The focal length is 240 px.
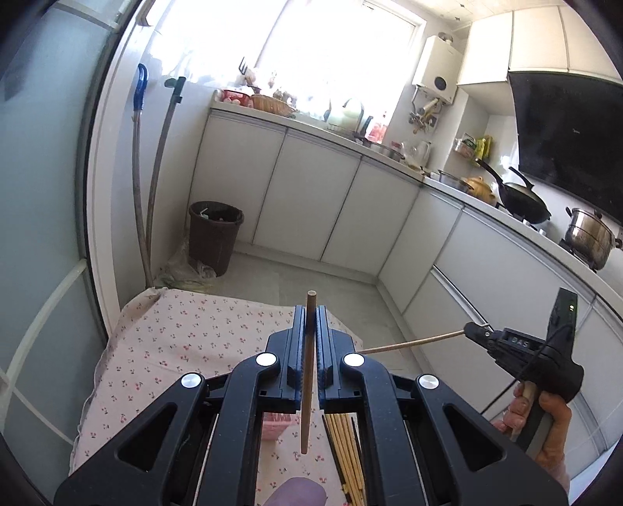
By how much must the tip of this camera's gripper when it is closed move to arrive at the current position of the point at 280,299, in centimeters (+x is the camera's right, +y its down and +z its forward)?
(-14.5, 18.1, 99.0)

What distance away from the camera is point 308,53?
1344 mm

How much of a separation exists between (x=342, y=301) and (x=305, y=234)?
1.378ft

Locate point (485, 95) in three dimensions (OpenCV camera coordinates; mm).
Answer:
(1188, -1087, 1035)

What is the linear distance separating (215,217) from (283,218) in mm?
353

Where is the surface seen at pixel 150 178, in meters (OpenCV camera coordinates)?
(-0.526, -0.250, 0.629)

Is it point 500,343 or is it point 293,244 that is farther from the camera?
point 293,244

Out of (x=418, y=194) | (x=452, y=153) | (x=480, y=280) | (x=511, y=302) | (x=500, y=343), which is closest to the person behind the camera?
(x=500, y=343)

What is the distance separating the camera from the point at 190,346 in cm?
43.0

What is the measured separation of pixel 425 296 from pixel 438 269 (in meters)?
0.147

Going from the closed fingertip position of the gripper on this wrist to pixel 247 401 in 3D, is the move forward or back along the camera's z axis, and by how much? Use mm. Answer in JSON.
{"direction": "back", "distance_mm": 73}

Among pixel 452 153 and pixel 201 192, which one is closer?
pixel 201 192

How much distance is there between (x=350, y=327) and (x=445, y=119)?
1.671 m

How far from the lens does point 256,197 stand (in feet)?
3.872

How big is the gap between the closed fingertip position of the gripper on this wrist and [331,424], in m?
0.391

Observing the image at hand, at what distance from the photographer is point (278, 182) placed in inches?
45.52

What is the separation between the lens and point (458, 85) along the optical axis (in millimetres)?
1172

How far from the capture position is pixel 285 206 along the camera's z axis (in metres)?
1.223

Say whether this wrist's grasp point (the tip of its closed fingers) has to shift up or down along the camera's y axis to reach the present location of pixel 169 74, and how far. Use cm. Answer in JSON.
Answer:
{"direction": "up", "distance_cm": 55.1}

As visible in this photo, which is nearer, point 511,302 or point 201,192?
point 511,302

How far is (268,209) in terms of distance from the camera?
1219mm

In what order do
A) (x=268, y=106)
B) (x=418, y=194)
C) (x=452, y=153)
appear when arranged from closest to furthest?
(x=268, y=106), (x=418, y=194), (x=452, y=153)

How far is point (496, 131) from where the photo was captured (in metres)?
1.189

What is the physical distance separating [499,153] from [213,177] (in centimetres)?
182.6

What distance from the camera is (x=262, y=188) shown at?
1.160m

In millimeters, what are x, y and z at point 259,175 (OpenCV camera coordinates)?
(-256, -390, 1128)

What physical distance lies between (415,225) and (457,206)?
0.311 m
